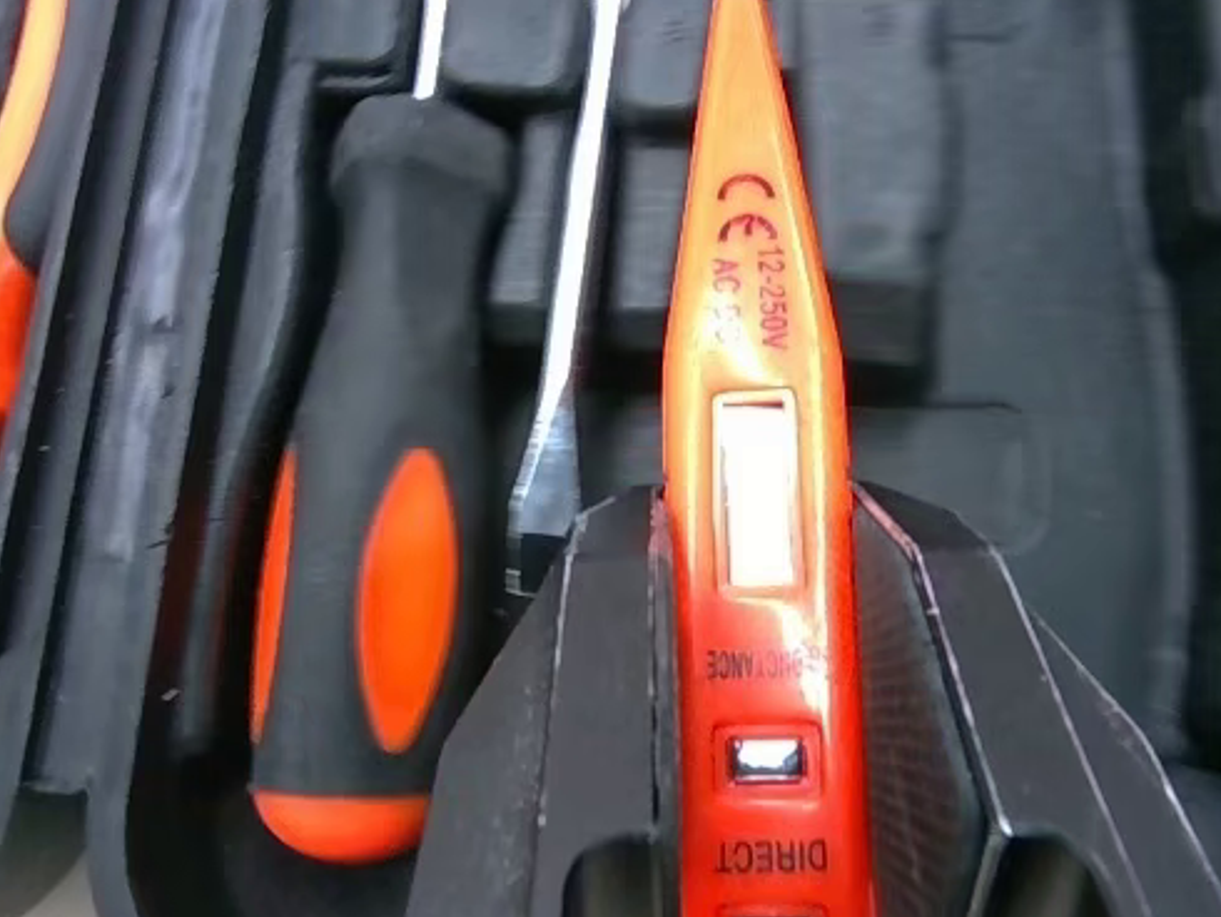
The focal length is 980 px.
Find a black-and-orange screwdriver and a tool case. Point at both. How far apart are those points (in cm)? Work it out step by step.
Black-and-orange screwdriver: pixel (778, 883), depth ≈ 8.3 cm
Tool case: pixel (1132, 335), depth ≈ 12.7 cm
Offset across the image ≈ 7.3 cm
Depth offset = 12.7 - 8.3 = 4.4 cm
Straight-line distance = √(offset across the image² + depth offset²) = √(7.3² + 4.4²) = 8.5 cm
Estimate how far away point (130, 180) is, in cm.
11.6
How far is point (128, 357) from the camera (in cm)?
11.2
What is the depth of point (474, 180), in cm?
12.4
